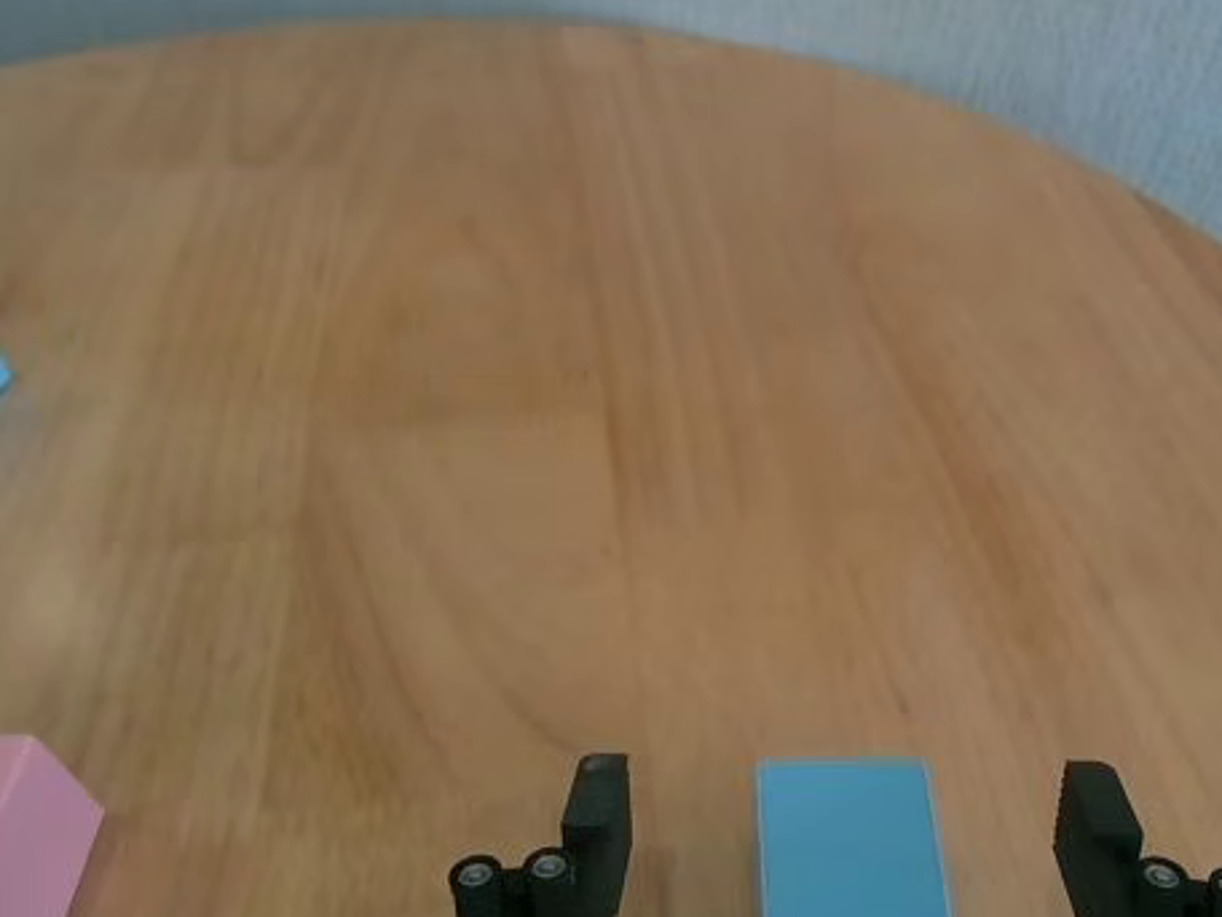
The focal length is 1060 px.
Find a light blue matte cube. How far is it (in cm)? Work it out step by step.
Pixel: (853, 859)
Endpoints: (762, 874), (941, 874)
Size in pixels = 941 - 762 = 179 px
Physical size ≈ 2.9 cm
Depth = focal length · physical size / size in pixels = 1060 · 2.9 / 179 = 17.2 cm
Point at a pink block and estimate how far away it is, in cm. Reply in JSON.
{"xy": [6, 827], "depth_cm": 17.0}
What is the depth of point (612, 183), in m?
0.357
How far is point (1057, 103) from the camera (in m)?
0.412
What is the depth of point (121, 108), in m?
0.371
